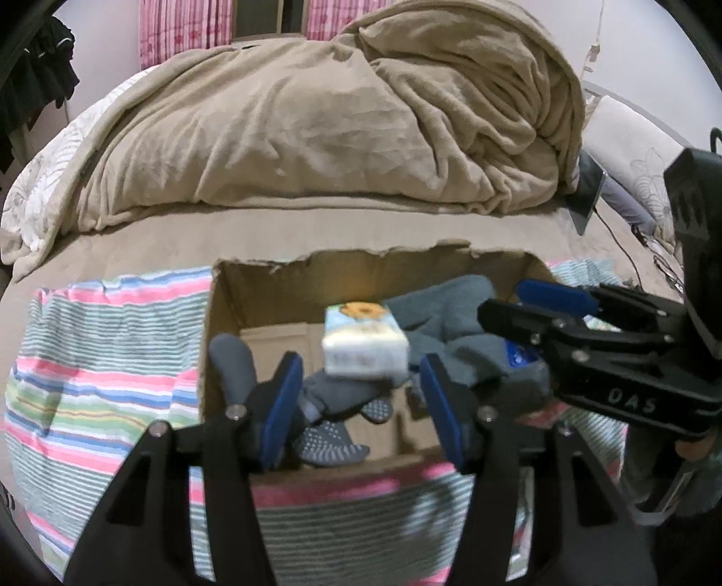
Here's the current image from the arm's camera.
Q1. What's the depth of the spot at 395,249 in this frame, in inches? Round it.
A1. About 7 in from the camera.

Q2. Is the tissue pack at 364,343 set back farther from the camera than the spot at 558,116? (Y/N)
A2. N

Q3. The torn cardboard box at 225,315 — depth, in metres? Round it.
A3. That's 0.16 m.

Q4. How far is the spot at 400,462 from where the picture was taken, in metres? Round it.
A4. That's 0.10 m.

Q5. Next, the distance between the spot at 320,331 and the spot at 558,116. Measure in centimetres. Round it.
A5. About 56 cm, straight-line.

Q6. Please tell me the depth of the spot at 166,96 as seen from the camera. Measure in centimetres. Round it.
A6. About 30 cm.

